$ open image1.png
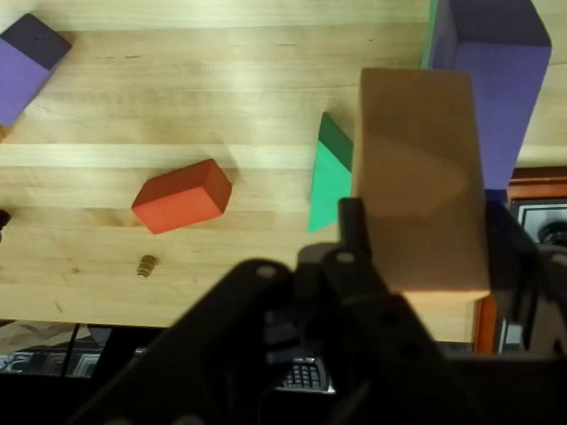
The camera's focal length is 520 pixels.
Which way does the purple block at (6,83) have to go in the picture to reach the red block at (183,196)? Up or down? down
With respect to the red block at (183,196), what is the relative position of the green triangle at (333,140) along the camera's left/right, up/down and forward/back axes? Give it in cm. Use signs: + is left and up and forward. (-12.5, 4.5, -3.3)
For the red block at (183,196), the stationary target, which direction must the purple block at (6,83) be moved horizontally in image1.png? right
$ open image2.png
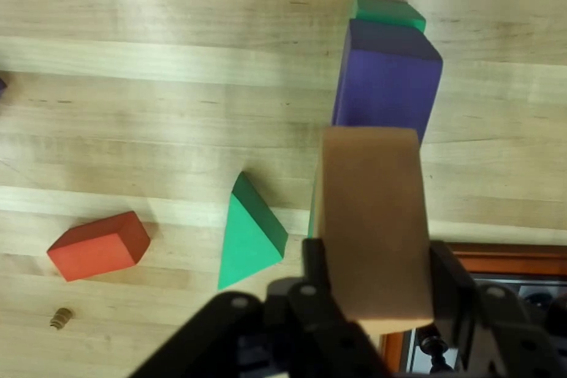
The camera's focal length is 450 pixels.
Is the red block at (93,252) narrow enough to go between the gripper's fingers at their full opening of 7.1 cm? Yes.
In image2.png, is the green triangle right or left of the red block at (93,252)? right
